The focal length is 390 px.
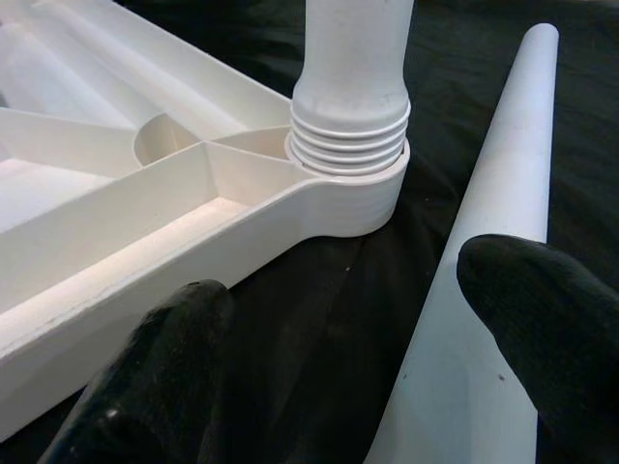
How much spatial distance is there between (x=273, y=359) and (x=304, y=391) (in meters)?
0.015

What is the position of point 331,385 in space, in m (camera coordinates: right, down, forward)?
(0.007, 0.051, 0.127)

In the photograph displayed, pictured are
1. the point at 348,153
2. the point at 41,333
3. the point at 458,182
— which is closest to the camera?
the point at 41,333

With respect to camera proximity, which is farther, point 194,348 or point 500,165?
point 500,165

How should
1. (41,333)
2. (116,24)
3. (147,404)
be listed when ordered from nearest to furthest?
1. (147,404)
2. (41,333)
3. (116,24)

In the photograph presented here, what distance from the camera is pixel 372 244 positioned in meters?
0.175

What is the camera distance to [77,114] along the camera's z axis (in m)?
0.250

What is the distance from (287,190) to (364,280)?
0.159 ft

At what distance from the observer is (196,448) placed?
68 millimetres

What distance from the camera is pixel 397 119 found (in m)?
0.148

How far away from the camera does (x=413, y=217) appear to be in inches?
7.31

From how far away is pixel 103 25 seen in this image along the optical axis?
300 mm

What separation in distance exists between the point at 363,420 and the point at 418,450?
0.025 meters

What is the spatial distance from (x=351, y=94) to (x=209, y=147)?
2.85 inches

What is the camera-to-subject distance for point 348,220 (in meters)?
0.167

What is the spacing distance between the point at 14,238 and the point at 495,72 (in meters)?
0.353

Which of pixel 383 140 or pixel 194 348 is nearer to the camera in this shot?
pixel 194 348

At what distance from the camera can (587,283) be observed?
0.069m

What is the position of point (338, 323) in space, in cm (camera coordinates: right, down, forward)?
(1.0, 3.5, 14.4)

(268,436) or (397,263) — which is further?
(397,263)

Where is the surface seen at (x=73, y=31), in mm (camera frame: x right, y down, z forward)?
(-190, -158, 314)

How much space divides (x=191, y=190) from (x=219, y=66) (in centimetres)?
9.6

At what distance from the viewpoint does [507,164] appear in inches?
7.36
